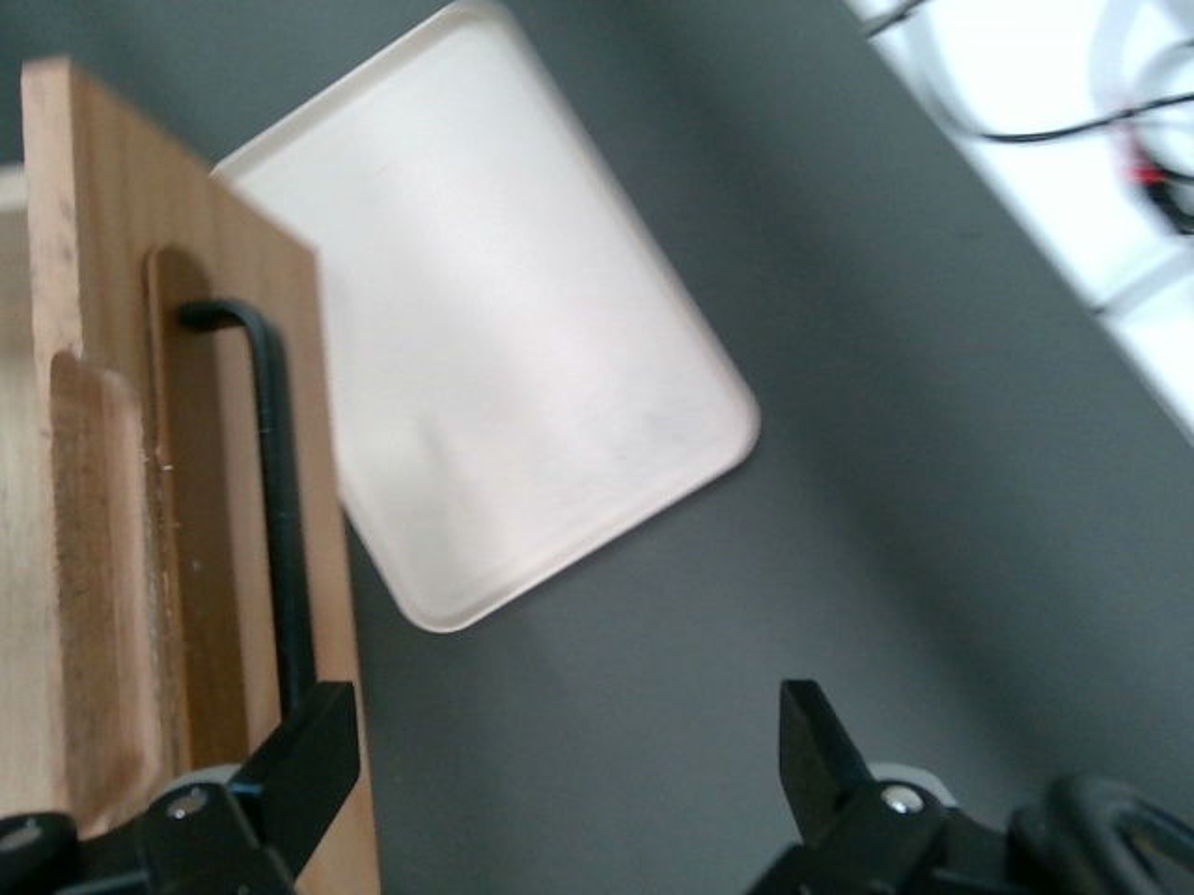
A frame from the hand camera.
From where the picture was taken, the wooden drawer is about 18 cm away.
